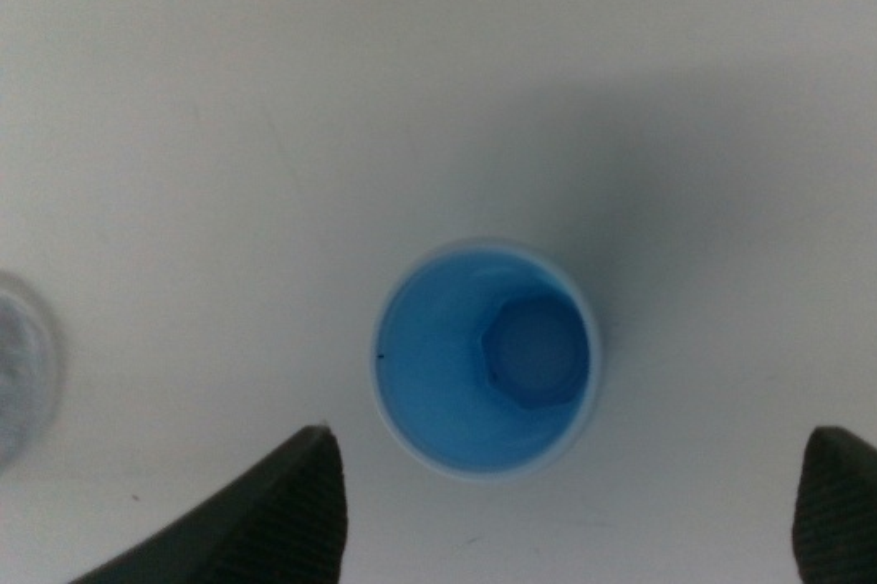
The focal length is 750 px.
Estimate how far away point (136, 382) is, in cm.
33.1
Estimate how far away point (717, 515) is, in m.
0.273
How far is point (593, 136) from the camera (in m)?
0.295
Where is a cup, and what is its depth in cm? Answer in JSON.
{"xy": [487, 336], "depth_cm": 29.5}
